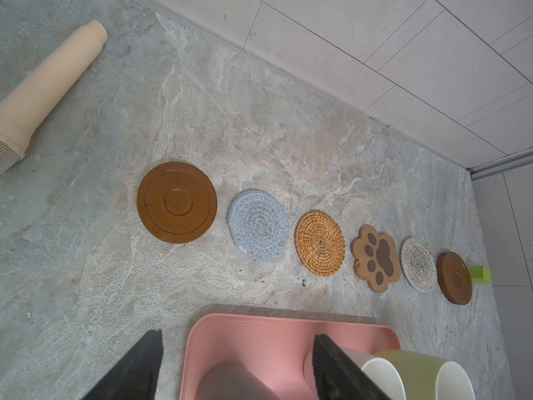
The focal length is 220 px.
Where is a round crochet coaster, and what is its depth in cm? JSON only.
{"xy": [257, 217], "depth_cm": 35.2}
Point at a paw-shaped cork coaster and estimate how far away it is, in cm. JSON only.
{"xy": [376, 267], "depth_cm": 42.1}
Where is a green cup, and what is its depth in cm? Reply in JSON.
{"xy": [434, 378], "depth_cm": 26.9}
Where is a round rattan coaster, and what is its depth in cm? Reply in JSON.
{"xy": [319, 234], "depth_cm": 39.2}
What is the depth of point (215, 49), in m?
0.410
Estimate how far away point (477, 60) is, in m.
0.424
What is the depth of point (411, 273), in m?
0.452
